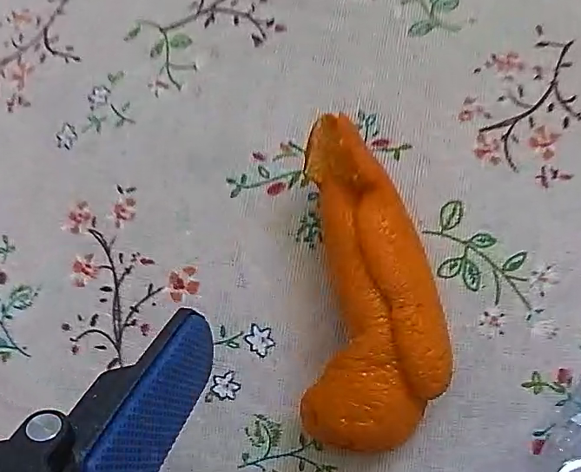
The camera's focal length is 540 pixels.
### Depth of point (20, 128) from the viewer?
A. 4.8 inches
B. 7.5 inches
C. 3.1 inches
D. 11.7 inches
B.

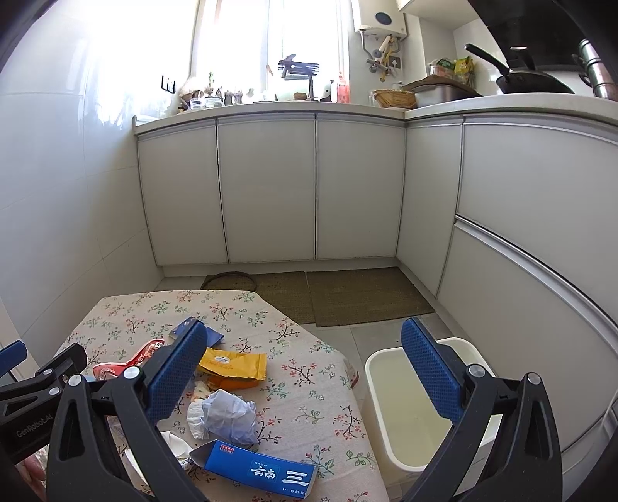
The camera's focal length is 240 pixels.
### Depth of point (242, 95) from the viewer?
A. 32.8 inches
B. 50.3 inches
B.

